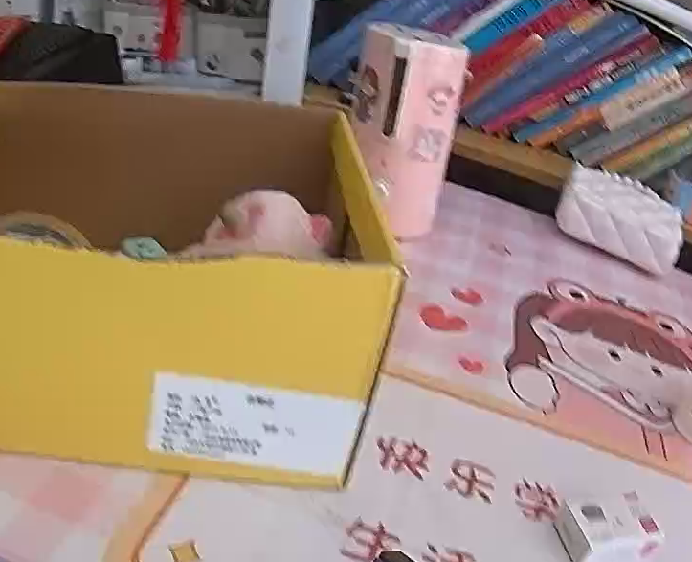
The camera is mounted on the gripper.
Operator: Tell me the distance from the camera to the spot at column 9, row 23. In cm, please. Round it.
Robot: 80 cm.
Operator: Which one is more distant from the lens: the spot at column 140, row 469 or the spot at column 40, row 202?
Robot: The spot at column 40, row 202.
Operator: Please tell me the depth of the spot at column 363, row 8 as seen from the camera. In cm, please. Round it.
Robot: 79 cm.
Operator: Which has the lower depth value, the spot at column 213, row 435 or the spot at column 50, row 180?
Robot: The spot at column 213, row 435.
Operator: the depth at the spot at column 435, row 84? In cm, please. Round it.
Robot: 52 cm.
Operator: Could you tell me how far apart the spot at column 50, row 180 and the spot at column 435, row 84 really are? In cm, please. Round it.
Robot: 29 cm.
